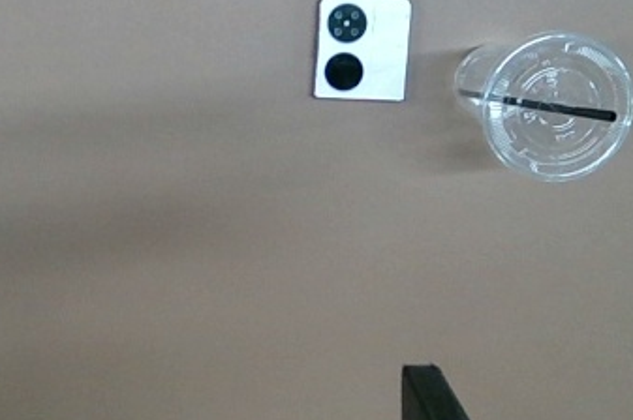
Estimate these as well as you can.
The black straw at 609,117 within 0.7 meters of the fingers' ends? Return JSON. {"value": true}
